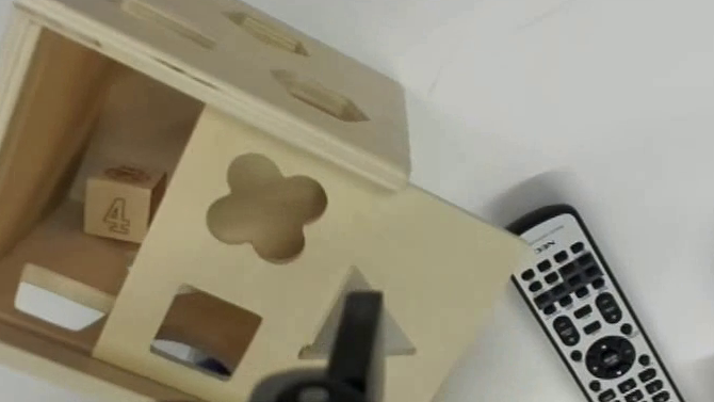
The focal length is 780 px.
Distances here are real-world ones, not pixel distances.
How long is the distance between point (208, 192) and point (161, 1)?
0.087 meters

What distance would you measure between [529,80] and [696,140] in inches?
4.05

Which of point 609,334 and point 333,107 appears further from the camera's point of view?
point 609,334

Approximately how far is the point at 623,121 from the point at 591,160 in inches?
1.09

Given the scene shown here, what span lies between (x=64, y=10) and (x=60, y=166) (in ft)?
0.437

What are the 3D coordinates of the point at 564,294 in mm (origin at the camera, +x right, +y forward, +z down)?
(117, 431, 53)

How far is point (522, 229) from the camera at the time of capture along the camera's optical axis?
0.428 meters

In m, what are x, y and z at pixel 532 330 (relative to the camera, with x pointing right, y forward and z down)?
(0.107, 0.465, 0.079)

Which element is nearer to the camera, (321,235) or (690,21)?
(321,235)

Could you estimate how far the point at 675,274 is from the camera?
45.1 centimetres

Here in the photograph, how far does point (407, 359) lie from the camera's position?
326mm

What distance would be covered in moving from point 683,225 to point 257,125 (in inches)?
10.94

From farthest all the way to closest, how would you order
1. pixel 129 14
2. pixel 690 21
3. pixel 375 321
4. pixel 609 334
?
pixel 609 334 > pixel 690 21 > pixel 129 14 > pixel 375 321

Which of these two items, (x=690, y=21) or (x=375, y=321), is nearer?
(x=375, y=321)

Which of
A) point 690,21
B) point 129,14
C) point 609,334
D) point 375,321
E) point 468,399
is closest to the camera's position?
point 375,321

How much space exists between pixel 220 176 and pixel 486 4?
181 millimetres

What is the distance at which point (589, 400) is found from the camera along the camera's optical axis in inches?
17.89

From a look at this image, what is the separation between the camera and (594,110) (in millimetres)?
419

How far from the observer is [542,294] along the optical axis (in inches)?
17.03

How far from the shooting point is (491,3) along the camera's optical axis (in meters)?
0.401

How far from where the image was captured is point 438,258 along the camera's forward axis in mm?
310

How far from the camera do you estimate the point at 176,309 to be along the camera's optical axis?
1.142 feet

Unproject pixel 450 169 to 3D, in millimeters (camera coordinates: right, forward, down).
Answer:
(52, 433, -18)
